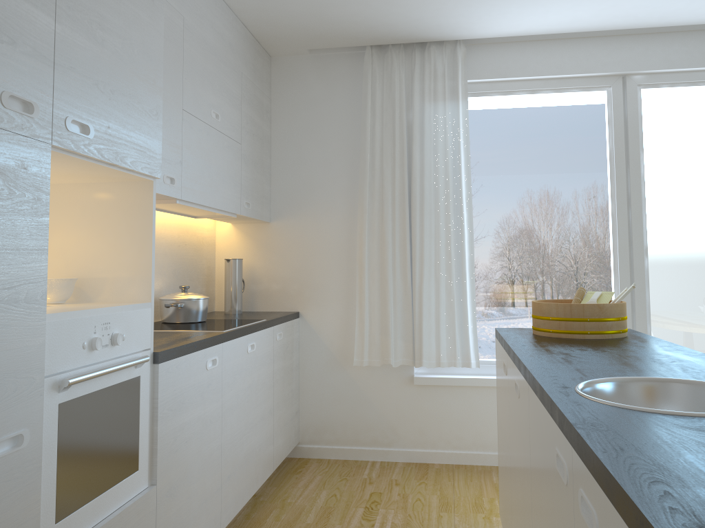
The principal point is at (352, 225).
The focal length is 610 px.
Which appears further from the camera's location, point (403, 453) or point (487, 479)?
point (403, 453)

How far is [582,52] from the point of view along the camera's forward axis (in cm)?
390

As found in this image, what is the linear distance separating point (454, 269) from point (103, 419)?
2476 mm

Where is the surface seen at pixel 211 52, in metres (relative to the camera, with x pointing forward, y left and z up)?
(3.14, 0.73, 0.89)

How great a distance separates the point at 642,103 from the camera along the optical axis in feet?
12.8

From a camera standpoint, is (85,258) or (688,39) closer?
(85,258)

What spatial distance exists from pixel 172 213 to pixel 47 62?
178 cm

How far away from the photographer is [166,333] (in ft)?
8.85

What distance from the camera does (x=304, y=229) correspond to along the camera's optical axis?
161 inches

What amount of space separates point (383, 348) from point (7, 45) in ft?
9.54

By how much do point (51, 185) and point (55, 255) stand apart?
250 mm

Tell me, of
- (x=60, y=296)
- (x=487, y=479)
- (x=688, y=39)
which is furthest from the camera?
(x=688, y=39)

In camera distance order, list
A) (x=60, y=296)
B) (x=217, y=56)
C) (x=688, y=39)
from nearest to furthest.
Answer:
(x=60, y=296)
(x=217, y=56)
(x=688, y=39)

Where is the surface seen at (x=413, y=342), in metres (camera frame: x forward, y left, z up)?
(3.85, -0.38, -0.74)

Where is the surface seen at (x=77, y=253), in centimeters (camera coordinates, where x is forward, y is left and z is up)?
(214, 97, -10)

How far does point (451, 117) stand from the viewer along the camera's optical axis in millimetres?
3961

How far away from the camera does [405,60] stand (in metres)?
4.04

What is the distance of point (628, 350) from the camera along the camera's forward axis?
2.04 metres

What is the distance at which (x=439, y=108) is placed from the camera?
393cm

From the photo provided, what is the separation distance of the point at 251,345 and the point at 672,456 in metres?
2.44

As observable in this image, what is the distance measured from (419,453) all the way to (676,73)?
2906 millimetres

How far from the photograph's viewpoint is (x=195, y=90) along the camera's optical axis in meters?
2.94

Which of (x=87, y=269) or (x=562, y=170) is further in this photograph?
(x=562, y=170)
